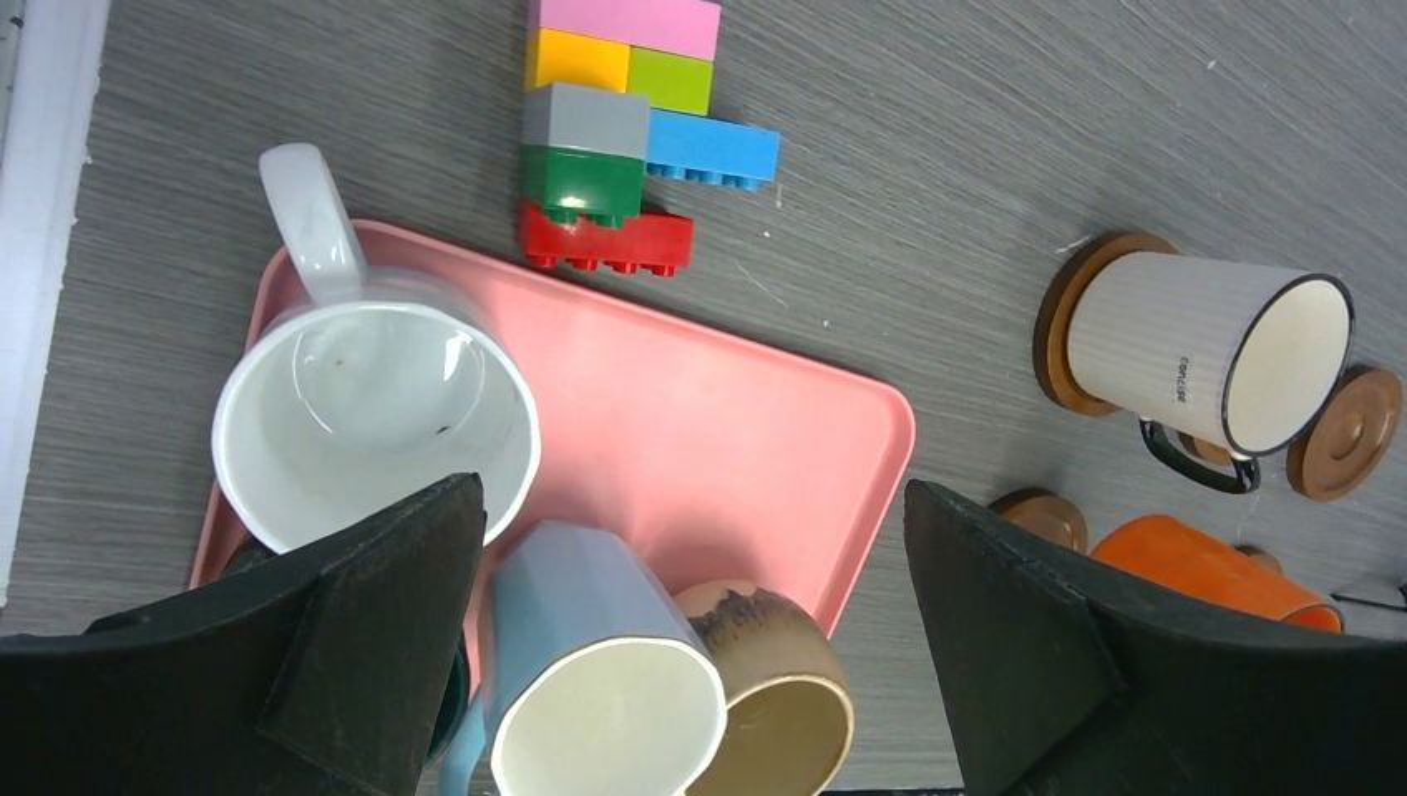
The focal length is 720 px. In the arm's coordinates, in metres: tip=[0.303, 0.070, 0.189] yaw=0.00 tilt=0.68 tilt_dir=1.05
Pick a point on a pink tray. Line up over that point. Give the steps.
Pink tray: at (725, 448)
Where the gripper would land: (544, 333)
Error right in the picture ≈ 0.085 m
Error up in the picture ≈ -0.065 m
Picture right, in the arm's axes = (cos(yaw), sin(yaw)) = (cos(0.00), sin(0.00)) = (1.000, 0.000)
Picture up, in the arm's axes = (-sin(yaw), cos(yaw)) = (0.000, 1.000)
Move = error right * picture right + error up * picture up = 0.085 * (1.000, 0.000) + (-0.065) * (0.000, 1.000) = (0.085, -0.065) m
Goal = tip + move = (0.303, 0.070) + (0.085, -0.065) = (0.388, 0.005) m
Length of the move = sqrt(0.085^2 + (-0.065)^2) = 0.107 m
Already lined up (within 0.02 m)? 0.107 >= 0.02, so no
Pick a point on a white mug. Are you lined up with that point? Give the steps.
White mug: at (1208, 340)
Where the gripper would land: (544, 333)
Error right in the picture ≈ 0.284 m
Error up in the picture ≈ -0.007 m
Picture right, in the arm's axes = (cos(yaw), sin(yaw)) = (cos(0.00), sin(0.00)) = (1.000, 0.000)
Picture up, in the arm's axes = (-sin(yaw), cos(yaw)) = (0.000, 1.000)
Move = error right * picture right + error up * picture up = 0.284 * (1.000, 0.000) + (-0.007) * (0.000, 1.000) = (0.284, -0.007) m
Goal = tip + move = (0.303, 0.070) + (0.284, -0.007) = (0.587, 0.063) m
Length of the move = sqrt(0.284^2 + (-0.007)^2) = 0.284 m
Lined up (within 0.02 m)? 0.284 >= 0.02, so no
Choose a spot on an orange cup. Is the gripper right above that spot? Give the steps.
Orange cup: at (1155, 548)
Where the gripper would land: (544, 333)
Error right in the picture ≈ 0.285 m
Error up in the picture ≈ -0.115 m
Picture right, in the arm's axes = (cos(yaw), sin(yaw)) = (cos(0.00), sin(0.00)) = (1.000, 0.000)
Picture up, in the arm's axes = (-sin(yaw), cos(yaw)) = (0.000, 1.000)
Move = error right * picture right + error up * picture up = 0.285 * (1.000, 0.000) + (-0.115) * (0.000, 1.000) = (0.285, -0.115) m
Goal = tip + move = (0.303, 0.070) + (0.285, -0.115) = (0.588, -0.045) m
Length of the move = sqrt(0.285^2 + (-0.115)^2) = 0.307 m
Lined up (within 0.02 m)? 0.307 >= 0.02, so no
